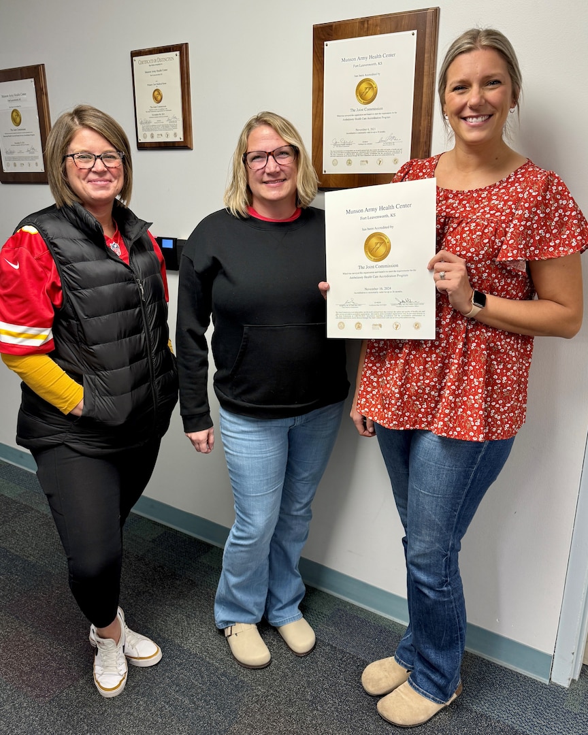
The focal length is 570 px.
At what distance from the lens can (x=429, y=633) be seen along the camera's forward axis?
1.51 metres

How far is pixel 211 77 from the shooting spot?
6.35 ft

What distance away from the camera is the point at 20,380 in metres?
2.96

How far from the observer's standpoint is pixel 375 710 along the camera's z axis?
1.64 meters

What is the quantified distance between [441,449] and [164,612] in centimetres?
125

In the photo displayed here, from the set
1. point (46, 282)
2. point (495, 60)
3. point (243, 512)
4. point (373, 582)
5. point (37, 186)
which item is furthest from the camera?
point (37, 186)

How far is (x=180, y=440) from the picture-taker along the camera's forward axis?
2432 millimetres

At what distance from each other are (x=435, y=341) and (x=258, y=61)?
1.13 metres

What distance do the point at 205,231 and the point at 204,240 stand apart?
3cm

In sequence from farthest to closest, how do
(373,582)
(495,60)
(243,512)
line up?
(373,582)
(243,512)
(495,60)

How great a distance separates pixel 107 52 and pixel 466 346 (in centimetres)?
182

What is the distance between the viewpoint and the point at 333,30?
163 centimetres

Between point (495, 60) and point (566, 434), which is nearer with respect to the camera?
point (495, 60)

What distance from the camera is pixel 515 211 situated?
1192mm

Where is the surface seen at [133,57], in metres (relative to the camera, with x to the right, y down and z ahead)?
(-0.59, -1.14, 2.09)

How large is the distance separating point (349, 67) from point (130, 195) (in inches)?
28.8

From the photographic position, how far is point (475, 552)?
1.79 m

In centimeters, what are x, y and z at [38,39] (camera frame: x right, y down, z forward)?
(-107, -137, 237)

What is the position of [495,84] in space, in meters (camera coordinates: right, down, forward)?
(0.42, -0.59, 1.18)

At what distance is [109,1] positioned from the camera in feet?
6.93

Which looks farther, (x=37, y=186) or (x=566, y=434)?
(x=37, y=186)

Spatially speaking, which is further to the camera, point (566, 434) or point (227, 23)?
point (227, 23)

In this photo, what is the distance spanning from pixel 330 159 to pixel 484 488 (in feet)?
3.47
